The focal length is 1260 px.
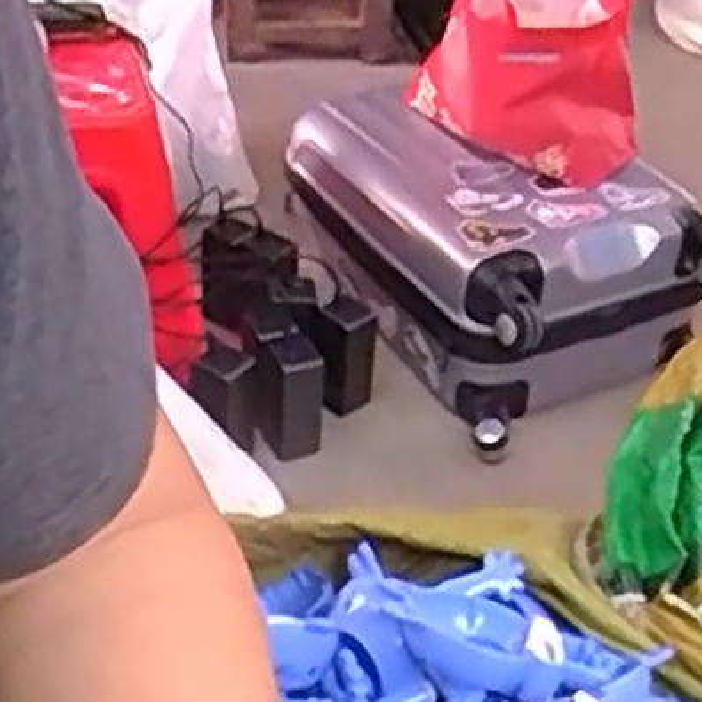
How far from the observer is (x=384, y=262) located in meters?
1.470

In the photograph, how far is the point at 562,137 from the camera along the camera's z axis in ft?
4.732

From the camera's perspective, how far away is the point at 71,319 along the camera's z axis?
0.293 metres

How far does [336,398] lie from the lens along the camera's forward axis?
1473 mm

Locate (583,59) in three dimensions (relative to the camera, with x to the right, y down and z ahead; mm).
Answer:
(260, -325, 1406)

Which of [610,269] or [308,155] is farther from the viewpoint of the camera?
[308,155]

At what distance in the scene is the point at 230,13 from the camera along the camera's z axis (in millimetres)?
2147

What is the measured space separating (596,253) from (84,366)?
112.9 cm

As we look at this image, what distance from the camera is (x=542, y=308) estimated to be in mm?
1339

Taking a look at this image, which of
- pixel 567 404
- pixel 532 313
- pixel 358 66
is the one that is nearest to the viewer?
pixel 532 313

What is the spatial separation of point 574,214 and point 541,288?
0.503 feet

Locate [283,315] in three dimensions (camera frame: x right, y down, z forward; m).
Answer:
(-0.072, -0.038, 1.362)

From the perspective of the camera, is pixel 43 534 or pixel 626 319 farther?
pixel 626 319

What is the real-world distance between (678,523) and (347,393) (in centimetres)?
93.2

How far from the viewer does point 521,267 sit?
1.335 metres

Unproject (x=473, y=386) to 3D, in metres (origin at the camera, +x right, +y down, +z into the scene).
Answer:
(0.139, 0.040, 1.422)

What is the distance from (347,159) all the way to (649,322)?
416 millimetres

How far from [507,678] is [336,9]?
6.205 ft

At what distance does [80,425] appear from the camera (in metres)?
0.309

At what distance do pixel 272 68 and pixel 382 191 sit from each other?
35.58 inches

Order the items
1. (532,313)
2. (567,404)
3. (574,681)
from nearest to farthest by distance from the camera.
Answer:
(574,681) < (532,313) < (567,404)

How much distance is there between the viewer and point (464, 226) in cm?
140.3

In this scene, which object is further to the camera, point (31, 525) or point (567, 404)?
point (567, 404)
